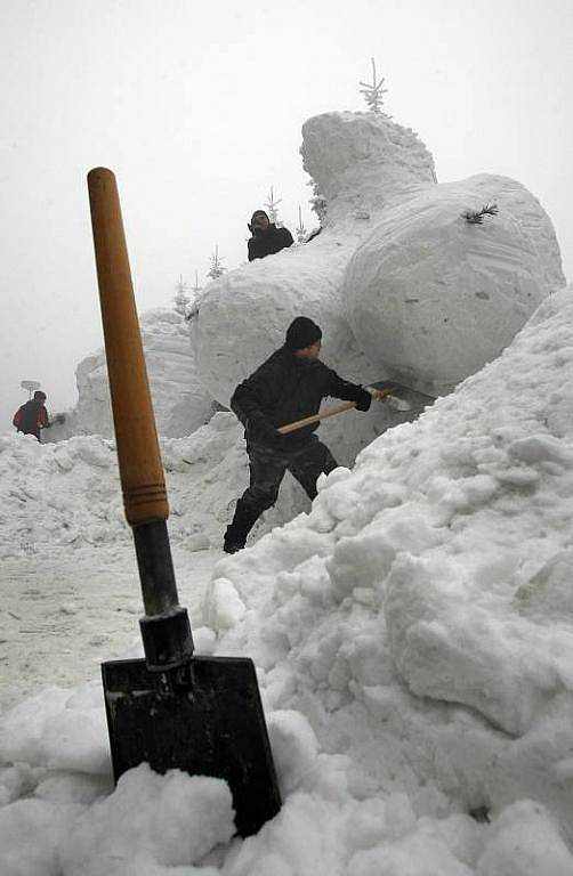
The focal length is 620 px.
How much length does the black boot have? 41cm
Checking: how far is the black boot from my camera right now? 493cm
